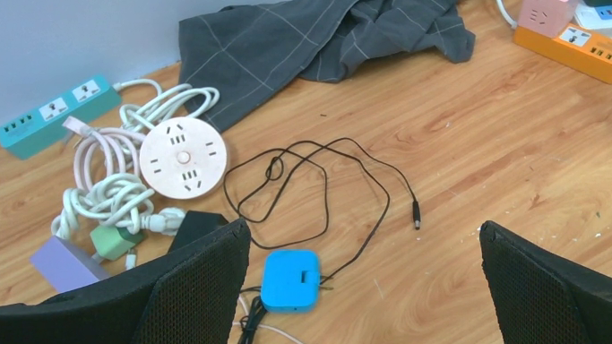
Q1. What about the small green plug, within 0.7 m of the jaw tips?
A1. Yes.

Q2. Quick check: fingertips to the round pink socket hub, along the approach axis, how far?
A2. 0.228 m.

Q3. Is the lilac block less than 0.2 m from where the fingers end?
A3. No.

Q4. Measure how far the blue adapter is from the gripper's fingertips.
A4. 0.273 m.

